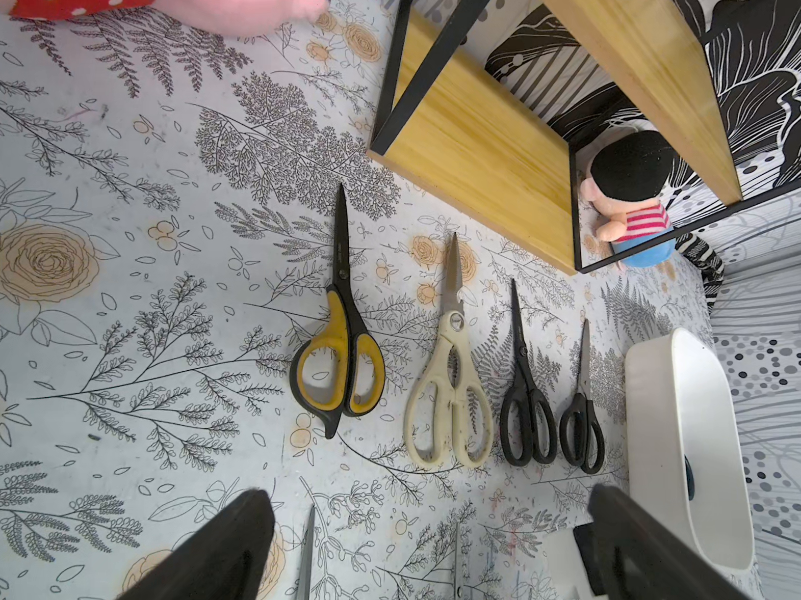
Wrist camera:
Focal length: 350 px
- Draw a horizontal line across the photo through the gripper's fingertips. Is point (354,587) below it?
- yes
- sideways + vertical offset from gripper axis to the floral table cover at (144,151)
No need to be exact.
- left: 7in, then up: 3in
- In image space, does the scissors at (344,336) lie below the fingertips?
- no
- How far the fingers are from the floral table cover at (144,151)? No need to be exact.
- approx. 10in
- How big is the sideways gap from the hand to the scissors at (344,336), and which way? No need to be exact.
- left: 2in
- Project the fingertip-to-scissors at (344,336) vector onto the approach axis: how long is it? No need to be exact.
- approx. 6in
